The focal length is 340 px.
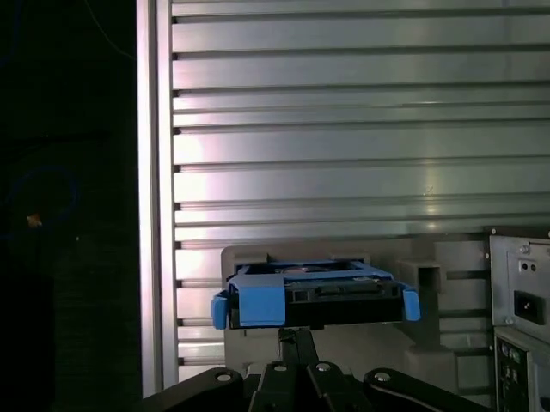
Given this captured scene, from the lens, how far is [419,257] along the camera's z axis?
34.4cm

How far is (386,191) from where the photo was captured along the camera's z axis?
0.353 metres

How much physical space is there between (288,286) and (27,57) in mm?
1425

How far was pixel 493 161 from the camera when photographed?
1.164ft

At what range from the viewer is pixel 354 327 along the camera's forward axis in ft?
1.100

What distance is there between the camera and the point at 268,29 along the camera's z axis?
35.7 centimetres

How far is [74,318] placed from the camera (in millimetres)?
1141

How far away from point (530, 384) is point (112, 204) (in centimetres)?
117.5

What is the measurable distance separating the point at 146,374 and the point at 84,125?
1.077 m

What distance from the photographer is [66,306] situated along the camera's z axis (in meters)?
1.142

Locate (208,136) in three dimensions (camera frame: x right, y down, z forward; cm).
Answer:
(-7.0, -7.6, 35.4)

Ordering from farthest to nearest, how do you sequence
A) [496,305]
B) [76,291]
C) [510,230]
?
[76,291]
[496,305]
[510,230]

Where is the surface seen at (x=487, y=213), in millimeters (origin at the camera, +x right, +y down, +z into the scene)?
(222, 3, 353)

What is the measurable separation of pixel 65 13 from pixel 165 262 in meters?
1.280

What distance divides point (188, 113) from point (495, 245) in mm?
342

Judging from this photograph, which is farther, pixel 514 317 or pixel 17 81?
pixel 17 81

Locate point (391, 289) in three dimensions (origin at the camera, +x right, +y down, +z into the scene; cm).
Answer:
(6.7, 4.6, 19.6)

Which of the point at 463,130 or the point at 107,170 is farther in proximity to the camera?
the point at 107,170

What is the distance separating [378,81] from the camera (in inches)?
14.04

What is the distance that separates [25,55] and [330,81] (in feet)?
4.277

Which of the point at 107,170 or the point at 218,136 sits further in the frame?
the point at 107,170

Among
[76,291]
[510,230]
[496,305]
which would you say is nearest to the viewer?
[510,230]

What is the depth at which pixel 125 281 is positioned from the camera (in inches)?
45.19
